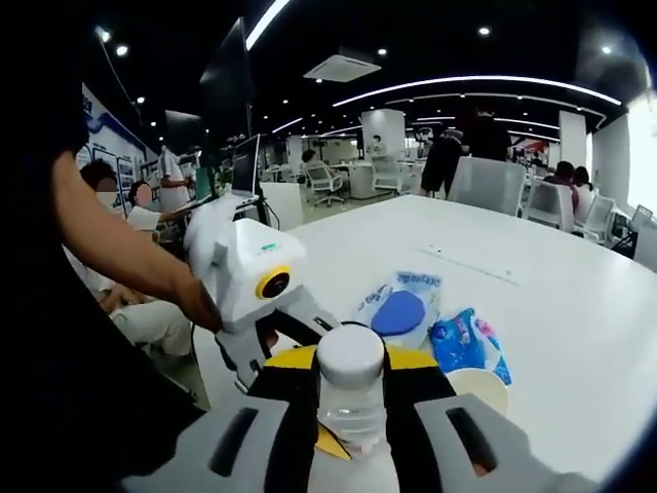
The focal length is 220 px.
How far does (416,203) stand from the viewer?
103.1cm

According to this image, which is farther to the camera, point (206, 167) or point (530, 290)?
point (206, 167)

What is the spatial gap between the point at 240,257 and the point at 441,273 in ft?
1.459

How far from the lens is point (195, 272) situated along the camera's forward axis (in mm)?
118

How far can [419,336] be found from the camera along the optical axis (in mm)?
293

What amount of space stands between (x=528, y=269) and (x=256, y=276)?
60.6cm

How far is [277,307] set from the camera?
6.43 inches

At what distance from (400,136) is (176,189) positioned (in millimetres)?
5163

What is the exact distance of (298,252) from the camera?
13.6 centimetres

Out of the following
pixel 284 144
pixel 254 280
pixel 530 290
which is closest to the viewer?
pixel 254 280

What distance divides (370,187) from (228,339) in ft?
13.383

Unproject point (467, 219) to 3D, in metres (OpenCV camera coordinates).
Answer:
(0.490, -0.129, 0.785)

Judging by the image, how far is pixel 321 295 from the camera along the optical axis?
0.429m

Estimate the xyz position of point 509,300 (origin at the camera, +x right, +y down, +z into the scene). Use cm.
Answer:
(32.6, 10.0, 33.9)

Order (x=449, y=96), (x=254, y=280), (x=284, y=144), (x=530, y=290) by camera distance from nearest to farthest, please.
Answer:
(x=254, y=280), (x=530, y=290), (x=449, y=96), (x=284, y=144)

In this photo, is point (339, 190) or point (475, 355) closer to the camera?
point (475, 355)

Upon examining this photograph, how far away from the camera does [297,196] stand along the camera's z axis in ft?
7.213

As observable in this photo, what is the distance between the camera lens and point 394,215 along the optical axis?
877mm

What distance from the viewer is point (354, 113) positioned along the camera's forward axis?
517.7 centimetres

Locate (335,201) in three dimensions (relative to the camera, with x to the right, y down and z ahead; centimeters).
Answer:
(-25.3, -99.8, 434.9)

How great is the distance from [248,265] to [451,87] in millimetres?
5687

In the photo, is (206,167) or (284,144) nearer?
(206,167)

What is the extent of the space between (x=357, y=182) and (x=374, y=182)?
1.021 meters
